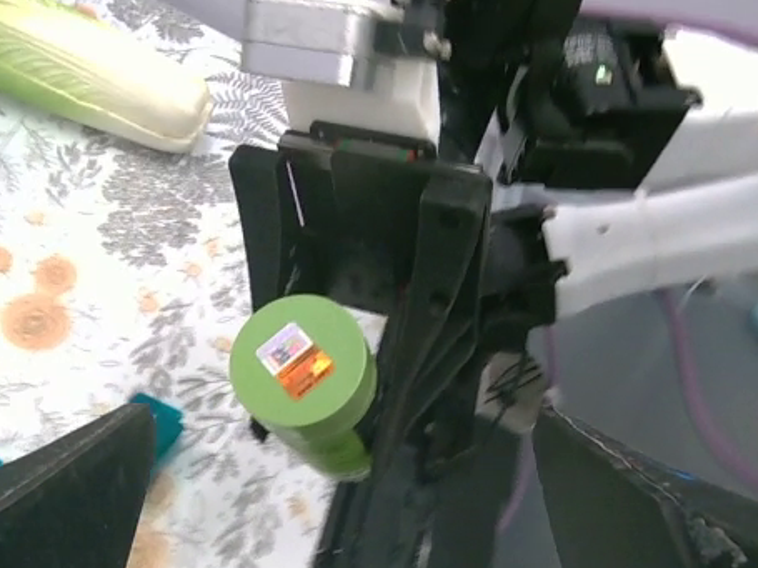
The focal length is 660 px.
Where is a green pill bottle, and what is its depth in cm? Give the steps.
Location: (302, 360)
Opposite edges: (232, 388), (375, 388)
Span in pixels = 375 - 232 = 143 px
Real span ≈ 5.0 cm
Depth = focal length × real span / span in pixels = 660 × 5.0 / 143 = 23.1 cm
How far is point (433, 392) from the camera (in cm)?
29.0
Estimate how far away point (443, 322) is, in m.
0.249
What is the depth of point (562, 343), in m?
0.619
